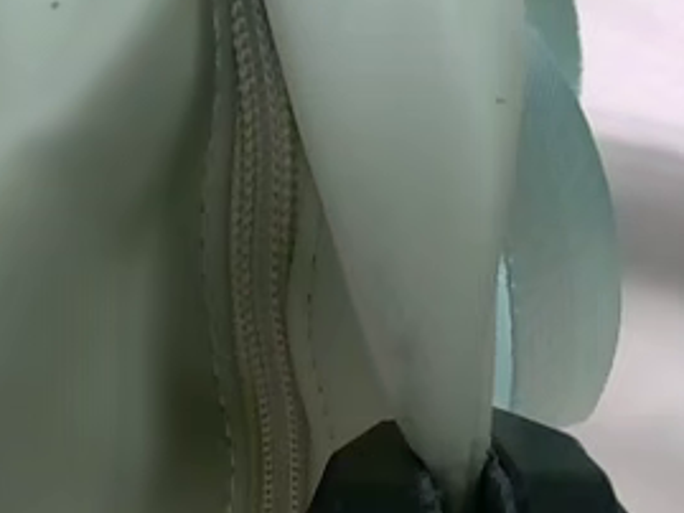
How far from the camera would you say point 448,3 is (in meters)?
0.082

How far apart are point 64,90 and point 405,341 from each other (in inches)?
1.55

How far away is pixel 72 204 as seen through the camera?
9.4 cm

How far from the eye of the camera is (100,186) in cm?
9.6

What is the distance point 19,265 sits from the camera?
0.092 m

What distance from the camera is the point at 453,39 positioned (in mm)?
81

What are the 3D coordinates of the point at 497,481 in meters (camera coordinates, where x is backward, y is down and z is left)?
(-0.074, 0.017, -0.012)

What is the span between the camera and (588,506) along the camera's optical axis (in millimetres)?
70

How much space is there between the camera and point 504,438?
7.8cm

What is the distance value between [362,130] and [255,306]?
0.032m

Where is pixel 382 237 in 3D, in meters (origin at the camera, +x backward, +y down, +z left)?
(-0.080, -0.001, -0.003)

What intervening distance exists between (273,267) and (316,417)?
0.057 feet

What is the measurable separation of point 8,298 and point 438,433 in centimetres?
4.2

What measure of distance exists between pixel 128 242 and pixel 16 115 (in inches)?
0.63

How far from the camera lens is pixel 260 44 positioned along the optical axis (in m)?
0.096

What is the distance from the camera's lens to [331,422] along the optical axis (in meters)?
0.107

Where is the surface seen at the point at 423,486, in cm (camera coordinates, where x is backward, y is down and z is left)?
(-7.3, 1.7, -0.6)

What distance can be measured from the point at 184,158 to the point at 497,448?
0.044 metres
